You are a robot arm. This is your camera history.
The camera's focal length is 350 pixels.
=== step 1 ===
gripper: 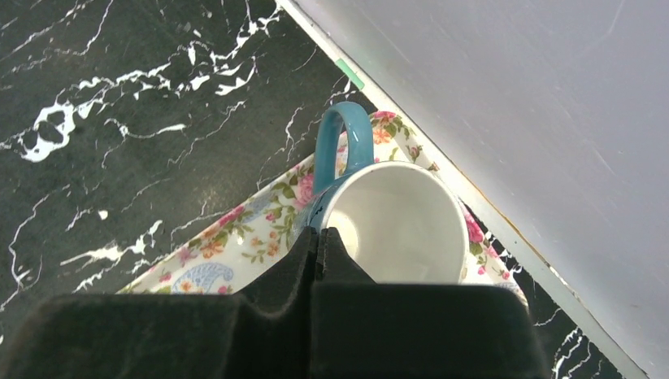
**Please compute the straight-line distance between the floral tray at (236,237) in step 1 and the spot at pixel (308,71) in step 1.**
0.136 metres.

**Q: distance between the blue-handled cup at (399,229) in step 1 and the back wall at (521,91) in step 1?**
0.113 metres.

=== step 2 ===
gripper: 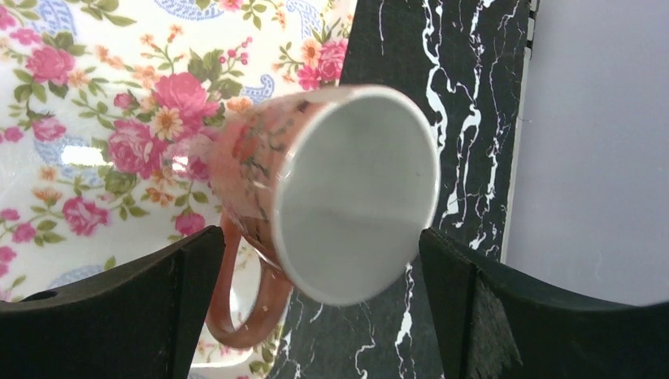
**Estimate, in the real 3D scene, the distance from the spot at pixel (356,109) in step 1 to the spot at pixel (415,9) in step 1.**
0.094 metres.

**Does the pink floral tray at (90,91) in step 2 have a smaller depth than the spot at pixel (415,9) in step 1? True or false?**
True.

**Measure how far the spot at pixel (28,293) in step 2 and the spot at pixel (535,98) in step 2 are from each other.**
0.432 metres.

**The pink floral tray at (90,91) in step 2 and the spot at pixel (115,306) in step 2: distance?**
0.140 metres.

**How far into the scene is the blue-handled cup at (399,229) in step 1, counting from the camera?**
0.182 metres.

